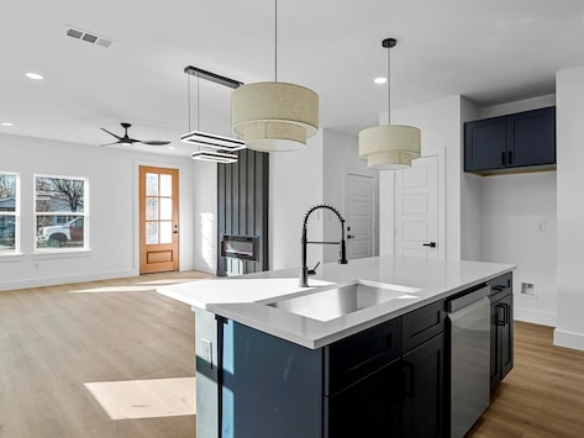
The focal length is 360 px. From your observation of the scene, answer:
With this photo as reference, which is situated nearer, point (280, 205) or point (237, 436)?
point (237, 436)

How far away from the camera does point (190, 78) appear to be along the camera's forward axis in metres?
3.96

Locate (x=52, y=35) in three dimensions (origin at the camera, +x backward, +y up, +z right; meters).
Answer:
(-3.08, 1.50, -1.93)

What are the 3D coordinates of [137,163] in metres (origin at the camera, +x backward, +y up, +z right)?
(-8.25, 1.23, -3.37)

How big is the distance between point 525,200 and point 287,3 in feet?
12.0

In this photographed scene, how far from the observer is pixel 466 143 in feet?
14.0

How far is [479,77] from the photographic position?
12.2 ft

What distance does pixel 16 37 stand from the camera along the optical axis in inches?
123

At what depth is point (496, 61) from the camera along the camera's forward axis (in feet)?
10.9

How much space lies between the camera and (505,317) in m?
2.57

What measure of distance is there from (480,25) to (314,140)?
3427 millimetres

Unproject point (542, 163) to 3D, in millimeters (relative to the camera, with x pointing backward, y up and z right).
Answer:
(-3657, 596, 2684)

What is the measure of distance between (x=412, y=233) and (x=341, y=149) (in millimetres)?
2102

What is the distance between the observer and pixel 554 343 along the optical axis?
3495mm

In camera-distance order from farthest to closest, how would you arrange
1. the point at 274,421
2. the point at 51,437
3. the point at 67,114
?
the point at 67,114 → the point at 51,437 → the point at 274,421

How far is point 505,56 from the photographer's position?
10.6 feet

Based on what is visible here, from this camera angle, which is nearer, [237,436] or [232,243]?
[237,436]

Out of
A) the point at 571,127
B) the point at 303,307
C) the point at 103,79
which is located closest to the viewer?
the point at 303,307

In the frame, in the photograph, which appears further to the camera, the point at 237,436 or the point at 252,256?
the point at 252,256

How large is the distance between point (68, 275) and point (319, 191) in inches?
208

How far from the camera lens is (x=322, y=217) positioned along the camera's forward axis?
5763mm

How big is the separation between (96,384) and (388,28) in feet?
12.0

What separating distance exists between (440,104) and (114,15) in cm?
365
